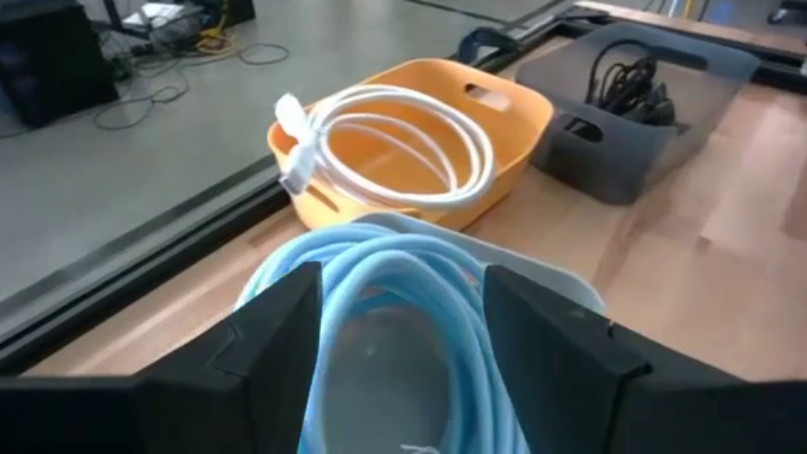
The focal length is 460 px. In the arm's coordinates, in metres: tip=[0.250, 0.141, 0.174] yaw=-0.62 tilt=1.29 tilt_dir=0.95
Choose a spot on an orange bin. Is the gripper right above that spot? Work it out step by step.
Orange bin: pixel (509, 109)
Where the gripper would land: below the image
Offset right in the image ≈ 0.117 m
Offset up in the image ≈ 0.290 m
Image right, in the arm's axes = (cos(yaw), sin(yaw)) = (cos(-0.62), sin(-0.62)) = (0.814, -0.581)
Image up, in the arm's axes = (-sin(yaw), cos(yaw)) = (0.581, 0.814)
Move = offset right · image right + offset up · image up = 0.117 · (0.814, -0.581) + 0.290 · (0.581, 0.814) = (0.264, 0.168) m
Target = tip + move = (0.250, 0.141) + (0.264, 0.168) = (0.514, 0.309) m
Length of the move = √(0.264² + 0.168²) = 0.313 m
Lined up (within 0.02 m)? 0.313 ≥ 0.02, so no
